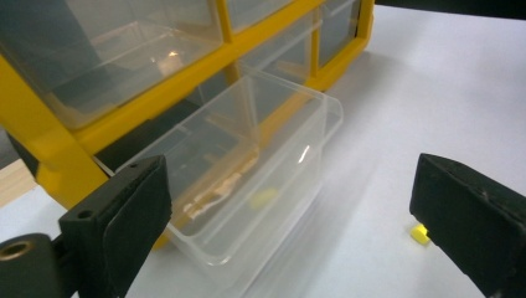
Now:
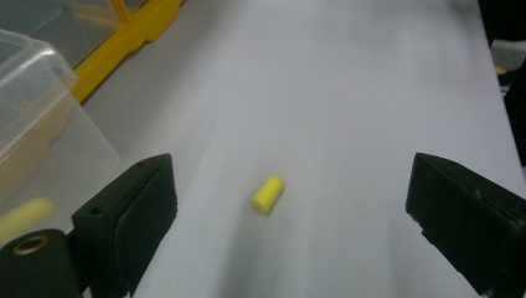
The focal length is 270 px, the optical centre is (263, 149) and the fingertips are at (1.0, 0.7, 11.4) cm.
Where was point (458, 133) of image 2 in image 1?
out of view
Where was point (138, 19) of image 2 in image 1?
[321, 75]
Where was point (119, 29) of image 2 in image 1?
[308, 81]
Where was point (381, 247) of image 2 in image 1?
out of view
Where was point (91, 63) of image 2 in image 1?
[290, 104]
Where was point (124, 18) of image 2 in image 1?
[314, 73]
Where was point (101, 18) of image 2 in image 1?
[296, 72]
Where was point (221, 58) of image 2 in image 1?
[381, 112]
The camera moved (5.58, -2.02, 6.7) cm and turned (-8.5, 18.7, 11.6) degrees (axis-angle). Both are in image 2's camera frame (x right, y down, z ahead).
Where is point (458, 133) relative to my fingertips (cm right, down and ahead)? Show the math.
Same point in image 1: out of view, so can't triangulate
Depth ~ 20.8 cm
Right of the camera ~ 15.2 cm
Down from the camera ~ -1.2 cm
From the fingertips = (right, down, depth) - fingertips = (15.2, -1.2, 20.8) - (1.0, 0.7, 11.4) = (14.2, -1.9, 9.4) cm
Between the fingers? no
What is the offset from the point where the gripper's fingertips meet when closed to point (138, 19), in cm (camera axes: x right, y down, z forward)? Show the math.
Same point in image 1: (321, 75)
Lens distortion: small
With the camera's turn undone = (321, 75) rotated by (8.5, -18.7, -11.6) degrees = (212, 29)
Shift in x = 212 - 138 = 74 px
Pixels from centre = 212 - 263 = -51 px
Depth = (focal length * move right - pixels from centre * move ahead) / shift = (270 * 5.58 - (-51) * 6.7) / 74 = (1506.6 - (-341.7)) / 74 = 1848.3 / 74 = 25.0 cm
Right of the camera = (x - centre x) * depth / focal length = (138 - 263) * 25.0 / 270 = -11.6 cm
Down from the camera = (y - centre y) * depth / focal length = (19 - 149) * 25.0 / 270 = -12.0 cm
From the fingertips = (right, down, depth) - fingertips = (-11.6, -12.0, 25.0) - (1.0, 0.7, 11.4) = (-12.6, -12.7, 13.6) cm
Between the fingers? no
